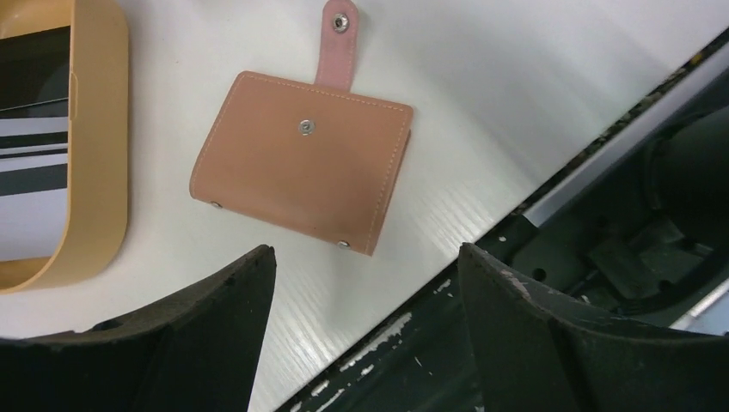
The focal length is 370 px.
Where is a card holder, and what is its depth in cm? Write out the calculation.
Pixel: (297, 165)
Endpoints: (218, 116), (397, 173)
Span in the image = √((397 - 218)² + (173 - 116)²) = 188 px
True span ≈ 10.4 cm
Distance = focal length · true span / span in the image = 370 · 10.4 / 188 = 20.5 cm
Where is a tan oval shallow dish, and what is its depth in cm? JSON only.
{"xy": [94, 229], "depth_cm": 19.2}
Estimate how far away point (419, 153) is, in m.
0.204
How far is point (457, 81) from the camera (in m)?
0.206
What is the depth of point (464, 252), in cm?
13.6
